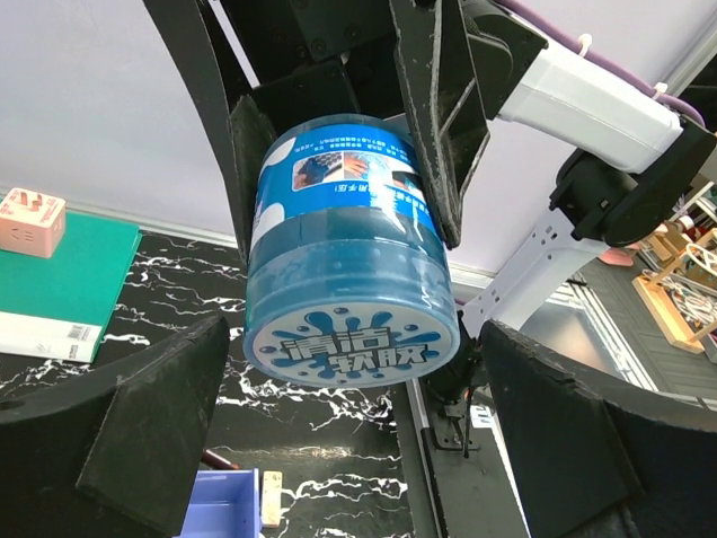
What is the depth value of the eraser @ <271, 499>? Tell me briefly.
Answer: About 0.471 metres.
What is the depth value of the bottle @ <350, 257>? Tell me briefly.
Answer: About 0.112 metres.
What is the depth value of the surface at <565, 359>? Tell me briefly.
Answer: About 0.108 metres.
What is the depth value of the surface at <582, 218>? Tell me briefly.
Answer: About 0.440 metres.
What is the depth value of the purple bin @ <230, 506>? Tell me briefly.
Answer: About 0.454 metres.
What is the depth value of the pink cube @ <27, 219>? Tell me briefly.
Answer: About 0.543 metres.
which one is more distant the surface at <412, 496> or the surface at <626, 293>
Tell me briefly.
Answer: The surface at <626, 293> is further away.
